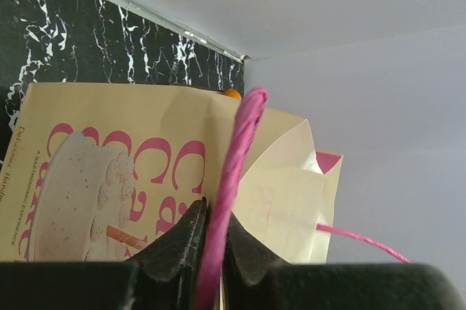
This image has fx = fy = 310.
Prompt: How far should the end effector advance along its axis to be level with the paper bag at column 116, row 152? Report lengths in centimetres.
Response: 4

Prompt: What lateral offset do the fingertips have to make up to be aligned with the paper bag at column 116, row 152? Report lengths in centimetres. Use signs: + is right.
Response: -6

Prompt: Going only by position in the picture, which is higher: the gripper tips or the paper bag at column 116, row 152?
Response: the paper bag at column 116, row 152

